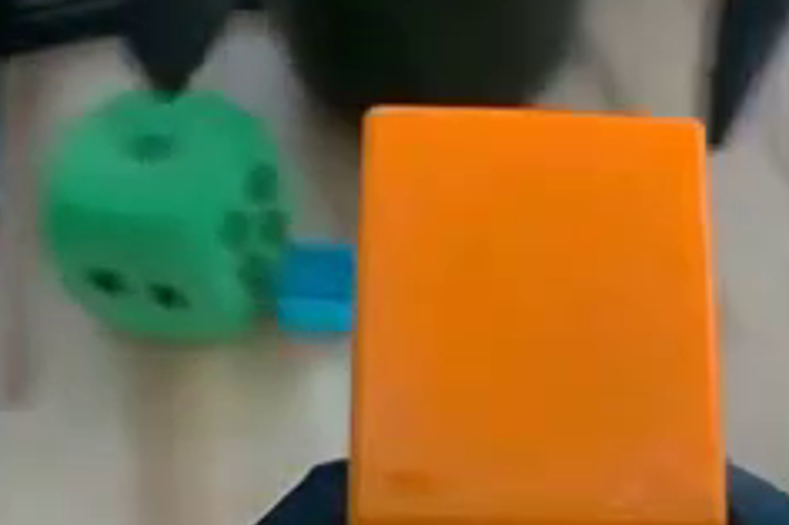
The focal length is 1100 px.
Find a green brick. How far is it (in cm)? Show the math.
Pixel: (165, 205)
Opposite edges: (45, 215), (289, 215)
Apparent size = 289 - 45 = 244 px
Real size ≈ 9.7 cm
Distance from the camera = focal length · real size / apparent size = 1100 · 9.7 / 244 = 43.7 cm
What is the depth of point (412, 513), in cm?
8.5
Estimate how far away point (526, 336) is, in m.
0.091
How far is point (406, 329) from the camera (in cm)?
9.1
